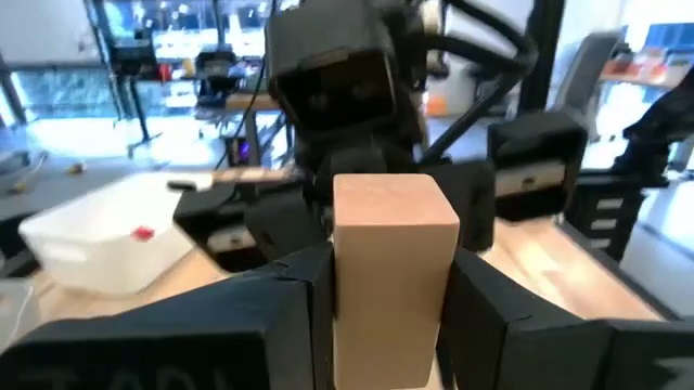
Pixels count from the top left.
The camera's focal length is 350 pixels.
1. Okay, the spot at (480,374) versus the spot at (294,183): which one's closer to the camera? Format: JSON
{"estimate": "spot at (480,374)"}
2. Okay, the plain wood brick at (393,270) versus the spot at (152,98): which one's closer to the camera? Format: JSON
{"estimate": "plain wood brick at (393,270)"}
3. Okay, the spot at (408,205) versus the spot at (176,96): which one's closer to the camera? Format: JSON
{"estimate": "spot at (408,205)"}
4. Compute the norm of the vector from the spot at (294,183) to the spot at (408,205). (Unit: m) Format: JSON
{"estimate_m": 0.08}
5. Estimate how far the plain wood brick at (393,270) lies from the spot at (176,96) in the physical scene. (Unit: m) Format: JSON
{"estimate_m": 4.54}
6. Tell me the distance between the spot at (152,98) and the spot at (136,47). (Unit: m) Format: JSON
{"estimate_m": 0.54}
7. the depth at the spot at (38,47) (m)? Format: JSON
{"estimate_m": 3.70}
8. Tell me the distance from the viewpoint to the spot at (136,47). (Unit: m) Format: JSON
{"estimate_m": 3.63}
